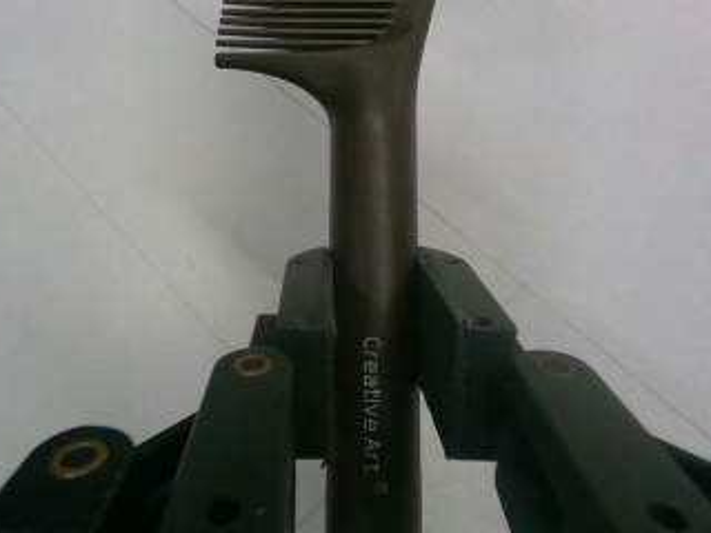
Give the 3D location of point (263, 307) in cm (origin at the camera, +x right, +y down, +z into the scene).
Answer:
(-3.4, 1.5, 17.8)

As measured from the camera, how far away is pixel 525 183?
7.71 inches

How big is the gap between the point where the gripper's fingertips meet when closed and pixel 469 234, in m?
0.088

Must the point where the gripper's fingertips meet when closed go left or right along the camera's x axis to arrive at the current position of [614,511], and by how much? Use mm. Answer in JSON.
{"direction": "right", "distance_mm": 23}

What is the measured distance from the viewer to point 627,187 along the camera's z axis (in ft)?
0.640

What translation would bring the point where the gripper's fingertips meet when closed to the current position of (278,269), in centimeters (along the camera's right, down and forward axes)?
(-3.2, -0.5, 7.0)

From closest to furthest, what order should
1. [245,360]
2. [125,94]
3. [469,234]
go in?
[245,360] < [469,234] < [125,94]

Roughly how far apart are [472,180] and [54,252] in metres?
0.169

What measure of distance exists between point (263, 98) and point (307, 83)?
13.1 cm

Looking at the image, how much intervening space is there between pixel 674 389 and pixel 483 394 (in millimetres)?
131

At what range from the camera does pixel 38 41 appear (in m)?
0.222

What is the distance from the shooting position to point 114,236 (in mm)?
187

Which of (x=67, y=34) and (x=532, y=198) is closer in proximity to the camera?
(x=532, y=198)

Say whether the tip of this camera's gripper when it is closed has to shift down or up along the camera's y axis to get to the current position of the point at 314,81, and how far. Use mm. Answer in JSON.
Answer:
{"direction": "up", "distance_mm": 41}

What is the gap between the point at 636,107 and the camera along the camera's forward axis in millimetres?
208

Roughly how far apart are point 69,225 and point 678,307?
234 millimetres

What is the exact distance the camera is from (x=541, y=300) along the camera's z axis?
179mm

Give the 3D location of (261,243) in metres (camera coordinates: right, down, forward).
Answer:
(-0.037, -0.009, 0.187)

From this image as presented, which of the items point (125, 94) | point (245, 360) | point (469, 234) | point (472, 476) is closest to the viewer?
point (245, 360)

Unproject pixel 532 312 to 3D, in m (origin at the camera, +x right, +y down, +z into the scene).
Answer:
(0.063, 0.016, 0.178)

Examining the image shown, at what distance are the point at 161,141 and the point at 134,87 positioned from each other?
0.108ft

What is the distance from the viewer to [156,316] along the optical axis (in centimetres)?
17.6

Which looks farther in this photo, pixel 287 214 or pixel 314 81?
pixel 287 214

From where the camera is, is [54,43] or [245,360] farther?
[54,43]

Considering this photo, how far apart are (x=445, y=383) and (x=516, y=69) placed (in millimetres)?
181

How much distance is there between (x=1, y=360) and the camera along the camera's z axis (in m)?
0.170

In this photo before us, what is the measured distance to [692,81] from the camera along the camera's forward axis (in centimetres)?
21.3
